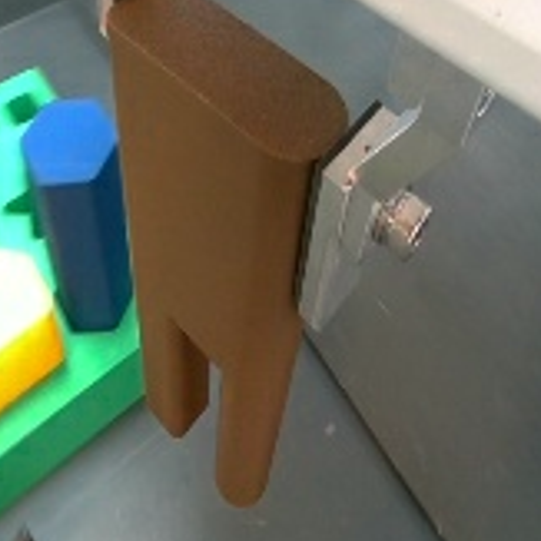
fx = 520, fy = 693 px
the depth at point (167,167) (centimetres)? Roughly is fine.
Approximately 13 centimetres
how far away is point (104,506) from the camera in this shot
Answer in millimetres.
Approximately 316 millimetres
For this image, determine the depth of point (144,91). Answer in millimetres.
Approximately 126 millimetres
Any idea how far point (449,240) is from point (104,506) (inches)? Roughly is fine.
Approximately 10 inches
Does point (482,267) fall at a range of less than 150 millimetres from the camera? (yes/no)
No
